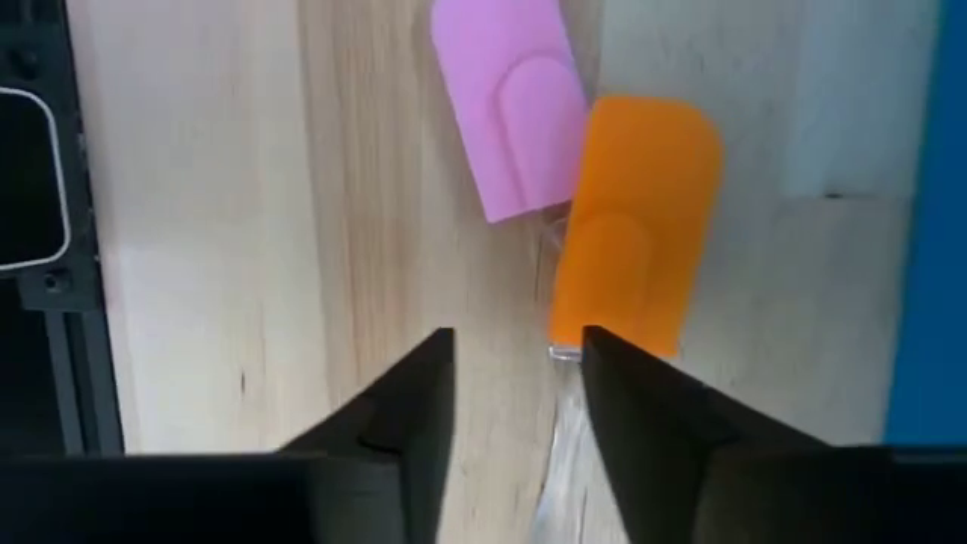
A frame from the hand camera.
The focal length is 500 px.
In the wrist camera view, aligning the jaws with the orange spatula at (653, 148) takes a move of 1.1 in right and 1.7 in up.
The range from the camera to the orange spatula is 4.2 in.
